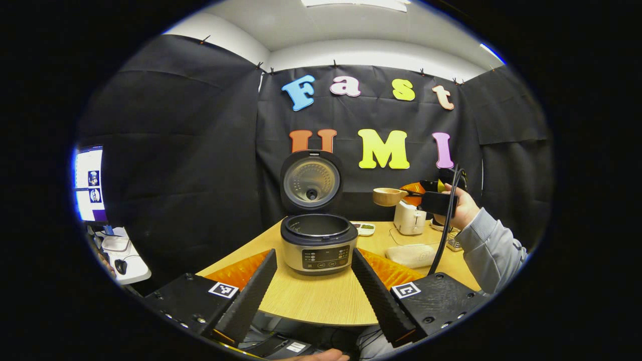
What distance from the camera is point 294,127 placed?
103.5 centimetres

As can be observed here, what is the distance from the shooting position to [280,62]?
41.77 inches

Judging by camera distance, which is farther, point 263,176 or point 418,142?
point 263,176

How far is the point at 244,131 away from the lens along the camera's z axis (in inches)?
36.53

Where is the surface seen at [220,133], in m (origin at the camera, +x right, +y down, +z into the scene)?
(-0.593, -0.325, 0.784)

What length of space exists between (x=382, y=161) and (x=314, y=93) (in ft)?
2.426

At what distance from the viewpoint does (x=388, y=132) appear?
93.1cm

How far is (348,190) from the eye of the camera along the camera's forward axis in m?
0.969

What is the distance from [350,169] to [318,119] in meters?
0.441

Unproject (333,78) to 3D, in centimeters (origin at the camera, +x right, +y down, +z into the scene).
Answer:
(10.2, -88.7, 98.3)

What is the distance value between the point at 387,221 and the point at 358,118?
2.576 ft

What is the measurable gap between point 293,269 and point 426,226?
70.4 centimetres

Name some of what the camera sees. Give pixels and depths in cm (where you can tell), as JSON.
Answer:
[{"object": "rice cooker", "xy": [319, 244], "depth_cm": 35.0}, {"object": "small divided dish", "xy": [365, 228], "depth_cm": 73.5}, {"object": "tabletop", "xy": [321, 300], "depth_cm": 26.7}, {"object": "grey sleeve", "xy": [488, 248]}, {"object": "white toaster", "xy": [409, 218], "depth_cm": 61.7}, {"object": "wooden spoon", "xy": [389, 197], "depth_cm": 38.9}]

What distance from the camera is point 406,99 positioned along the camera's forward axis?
88.2cm

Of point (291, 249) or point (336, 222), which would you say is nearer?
point (291, 249)

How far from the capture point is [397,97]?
902 millimetres

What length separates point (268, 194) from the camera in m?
1.061

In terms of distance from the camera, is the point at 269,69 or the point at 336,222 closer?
the point at 336,222
